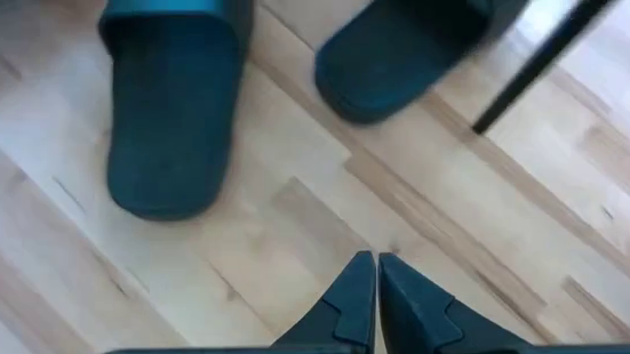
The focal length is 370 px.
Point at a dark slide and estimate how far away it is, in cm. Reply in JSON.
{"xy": [176, 40], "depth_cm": 26.8}
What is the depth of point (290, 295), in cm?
26.3
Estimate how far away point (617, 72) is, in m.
0.33
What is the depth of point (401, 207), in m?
0.28
